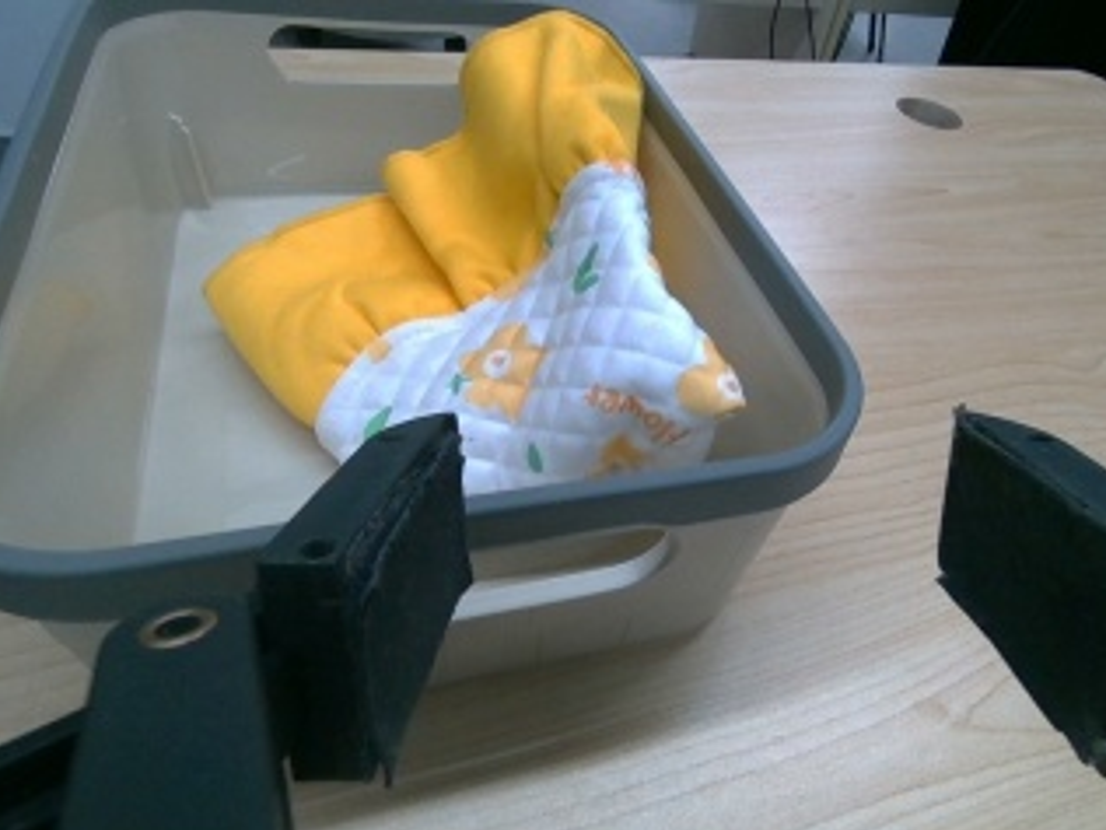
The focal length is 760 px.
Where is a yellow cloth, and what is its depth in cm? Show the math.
Location: (393, 260)
Endpoints: (257, 370), (621, 52)
Span in pixels = √((621 - 257)² + (370 - 52)²) = 483 px
Actual span ≈ 16.5 cm
Depth = focal length × actual span / span in pixels = 760 × 16.5 / 483 = 26.0 cm
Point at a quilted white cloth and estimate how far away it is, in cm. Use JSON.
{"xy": [579, 372], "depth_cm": 20.1}
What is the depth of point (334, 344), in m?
0.236
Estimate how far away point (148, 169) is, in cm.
29.6
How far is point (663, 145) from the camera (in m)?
0.274
